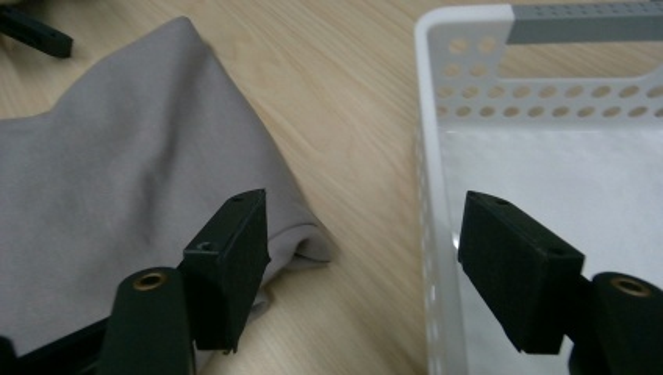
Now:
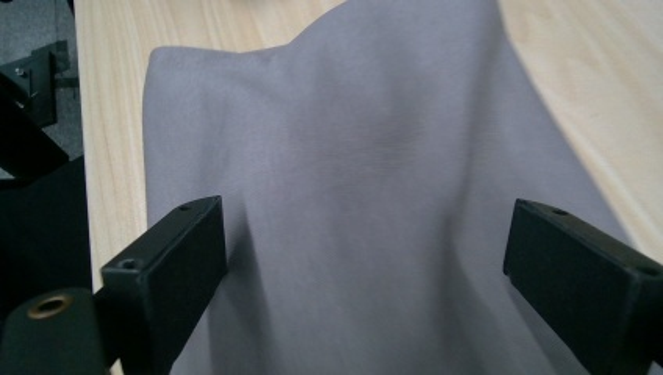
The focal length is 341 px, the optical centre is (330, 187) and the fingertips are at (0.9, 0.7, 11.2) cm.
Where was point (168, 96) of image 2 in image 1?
out of view
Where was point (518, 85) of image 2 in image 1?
[219, 85]
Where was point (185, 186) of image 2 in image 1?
out of view
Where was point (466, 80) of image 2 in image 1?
[169, 91]
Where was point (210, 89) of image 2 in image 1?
out of view
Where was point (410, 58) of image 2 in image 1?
[133, 88]
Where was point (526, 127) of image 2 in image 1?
[222, 109]
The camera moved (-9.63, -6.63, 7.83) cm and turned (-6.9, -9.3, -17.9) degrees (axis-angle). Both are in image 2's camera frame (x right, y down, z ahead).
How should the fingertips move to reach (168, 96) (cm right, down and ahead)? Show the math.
Same point in image 1: out of view, so can't triangulate
Depth ≈ 14.9 cm
Right of the camera = (x - centre x) × depth / focal length = (168 - 330) × 14.9 / 341 = -7.1 cm
Down from the camera = (y - centre y) × depth / focal length = (96 - 187) × 14.9 / 341 = -4.0 cm
From the fingertips = (right, down, depth) - fingertips = (-7.1, -4.0, 14.9) - (0.9, 0.7, 11.2) = (-8.0, -4.7, 3.7) cm
If I closed now, would that point be between the fingertips? no
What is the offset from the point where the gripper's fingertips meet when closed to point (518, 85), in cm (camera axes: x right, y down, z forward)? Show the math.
Same point in image 1: (219, 85)
Lens distortion: small
With the camera's turn undone = (219, 85) rotated by (6.9, 9.3, 17.9) degrees = (316, 21)
Parallax in x = 316 - 518 = -202 px
Pixels from centre = 316 - 330 = -14 px
Depth = (focal length × move right - pixels from centre × move ahead) / parallax = (341 × (-9.63) - (-14) × 7.83) / (-202) = (-3283.83 - (-109.62)) / (-202) = -3174.21 / (-202) = 15.7 cm
Right of the camera = (x - centre x) × depth / focal length = (518 - 330) × 15.7 / 341 = 8.7 cm
Down from the camera = (y - centre y) × depth / focal length = (85 - 187) × 15.7 / 341 = -4.7 cm
From the fingertips = (right, down, depth) - fingertips = (8.7, -4.7, 15.7) - (0.9, 0.7, 11.2) = (7.8, -5.4, 4.5) cm
If I closed now, would that point be between the fingertips? no
